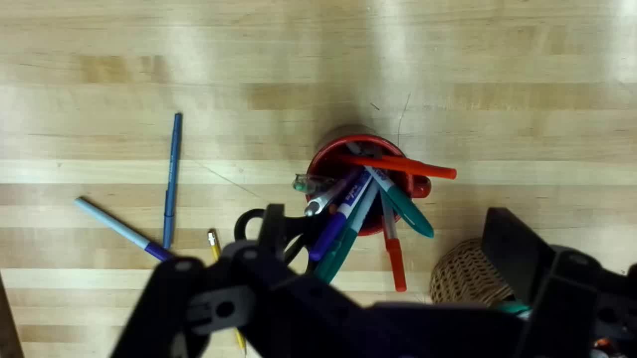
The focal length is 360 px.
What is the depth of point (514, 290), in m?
0.135
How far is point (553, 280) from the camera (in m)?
0.096
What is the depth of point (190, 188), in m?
0.394
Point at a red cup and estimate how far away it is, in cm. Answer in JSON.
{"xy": [414, 184], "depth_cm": 31.1}
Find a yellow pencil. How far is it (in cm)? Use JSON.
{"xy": [213, 240], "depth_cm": 40.6}
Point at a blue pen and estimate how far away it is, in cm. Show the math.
Position in the image: (171, 193)
Edges: (166, 248), (177, 113)
Apparent size = sqrt((177 - 166)^2 + (248 - 113)^2) = 135 px
Real size ≈ 15.0 cm
Distance from the camera = focal length * real size / apparent size = 360 * 15.0 / 135 = 40.0 cm
